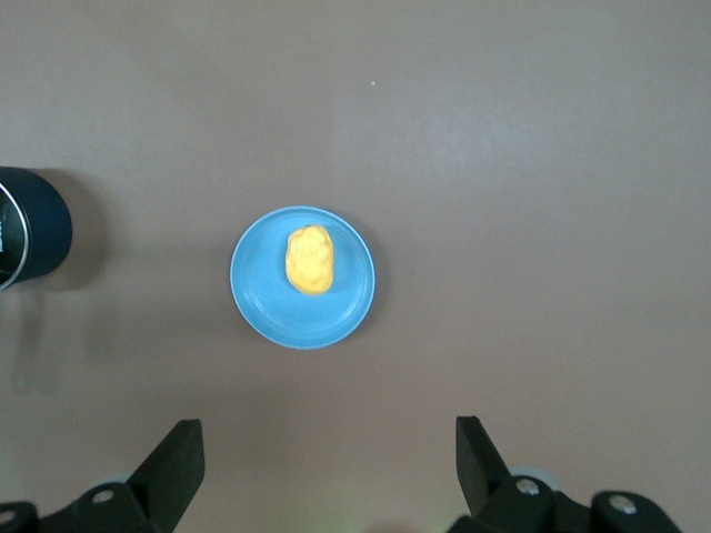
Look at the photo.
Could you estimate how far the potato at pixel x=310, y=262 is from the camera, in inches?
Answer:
21.4 in
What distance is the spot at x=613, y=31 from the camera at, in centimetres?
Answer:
52.2 cm
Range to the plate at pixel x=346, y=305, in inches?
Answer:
23.5 in
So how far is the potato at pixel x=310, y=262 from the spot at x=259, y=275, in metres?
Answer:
0.097 m
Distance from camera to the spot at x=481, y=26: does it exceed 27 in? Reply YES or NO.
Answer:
NO
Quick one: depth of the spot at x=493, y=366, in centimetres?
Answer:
61.2 cm
